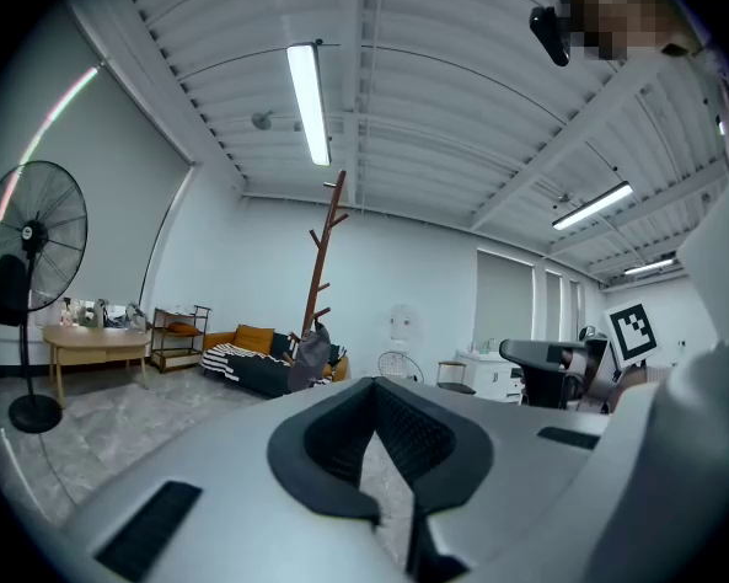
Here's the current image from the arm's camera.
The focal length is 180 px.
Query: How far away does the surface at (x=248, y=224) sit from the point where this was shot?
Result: Approx. 260 cm.
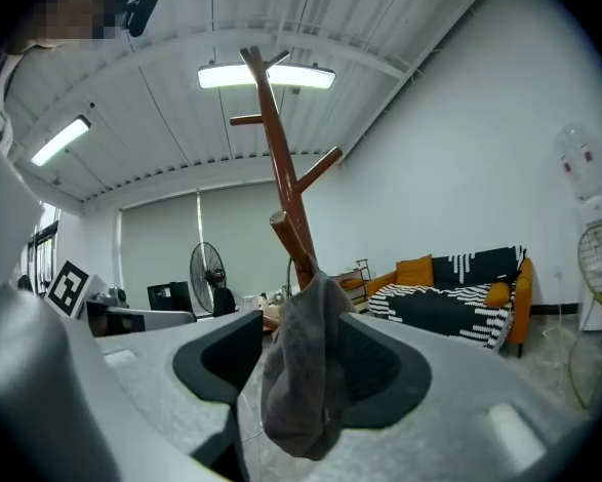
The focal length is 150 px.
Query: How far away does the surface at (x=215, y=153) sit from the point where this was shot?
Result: Approx. 203 cm.
